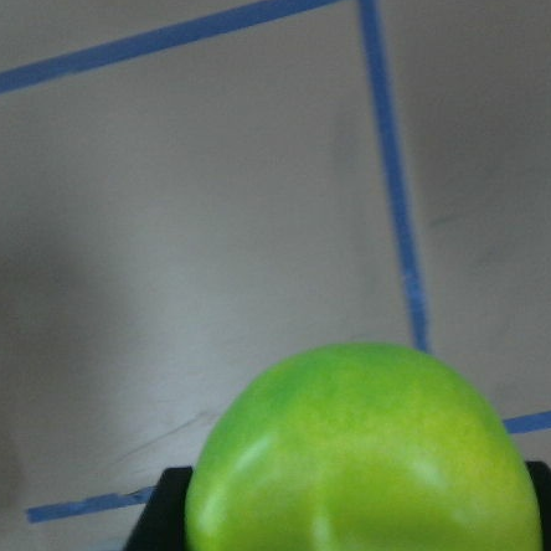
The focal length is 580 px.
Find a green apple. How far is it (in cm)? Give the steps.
Pixel: (360, 459)
Opposite edges: (200, 457), (520, 457)
Size in the image = 520 - 200 = 320 px
True size ≈ 8.0 cm
Distance = focal length * true size / size in the image = 580 * 8.0 / 320 = 14.5 cm
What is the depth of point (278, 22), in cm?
27.9
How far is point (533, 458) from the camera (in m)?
0.32
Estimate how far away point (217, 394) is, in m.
0.32
